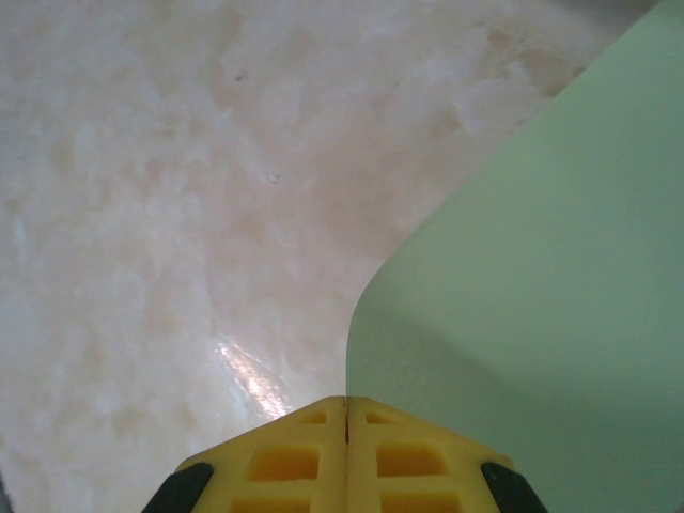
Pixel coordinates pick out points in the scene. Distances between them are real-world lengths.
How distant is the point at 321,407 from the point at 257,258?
0.307ft

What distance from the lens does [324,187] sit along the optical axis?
16.6 centimetres

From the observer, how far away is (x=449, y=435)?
0.237ft

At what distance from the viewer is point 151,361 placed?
171mm

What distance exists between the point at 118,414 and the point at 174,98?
14.7cm

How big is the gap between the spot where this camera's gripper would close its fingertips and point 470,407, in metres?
0.050

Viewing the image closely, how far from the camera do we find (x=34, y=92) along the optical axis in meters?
0.243

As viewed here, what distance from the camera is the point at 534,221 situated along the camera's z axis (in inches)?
5.20

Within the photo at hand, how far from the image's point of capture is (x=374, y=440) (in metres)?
0.071

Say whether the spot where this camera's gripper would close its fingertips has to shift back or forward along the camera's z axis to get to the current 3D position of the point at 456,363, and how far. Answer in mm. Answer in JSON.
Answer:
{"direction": "forward", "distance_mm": 36}

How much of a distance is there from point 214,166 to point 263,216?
38mm

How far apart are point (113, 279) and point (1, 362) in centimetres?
7.2

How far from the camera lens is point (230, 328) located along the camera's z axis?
164 millimetres

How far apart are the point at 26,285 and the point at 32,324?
0.021 meters

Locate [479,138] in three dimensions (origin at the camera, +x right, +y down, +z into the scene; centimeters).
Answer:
(4.9, -4.4, 15.1)

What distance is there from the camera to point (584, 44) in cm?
14.7

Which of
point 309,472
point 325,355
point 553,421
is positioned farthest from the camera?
point 325,355

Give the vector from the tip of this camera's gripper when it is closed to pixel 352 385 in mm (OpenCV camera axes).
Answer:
(3, 7, 49)

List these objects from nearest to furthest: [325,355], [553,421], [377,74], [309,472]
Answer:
[309,472] → [553,421] → [325,355] → [377,74]

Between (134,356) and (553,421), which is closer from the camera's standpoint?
(553,421)

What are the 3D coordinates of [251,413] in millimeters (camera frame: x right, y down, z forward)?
(-33, 55, 152)

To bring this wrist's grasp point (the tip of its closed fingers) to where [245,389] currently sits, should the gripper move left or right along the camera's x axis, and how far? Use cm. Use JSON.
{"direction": "left", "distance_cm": 3.7}

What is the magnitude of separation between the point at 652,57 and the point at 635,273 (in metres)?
0.072

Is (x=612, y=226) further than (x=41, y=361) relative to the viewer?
No

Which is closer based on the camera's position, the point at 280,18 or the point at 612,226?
the point at 612,226

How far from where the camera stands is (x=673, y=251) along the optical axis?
0.114 meters

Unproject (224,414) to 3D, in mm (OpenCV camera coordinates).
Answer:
(-44, 57, 156)
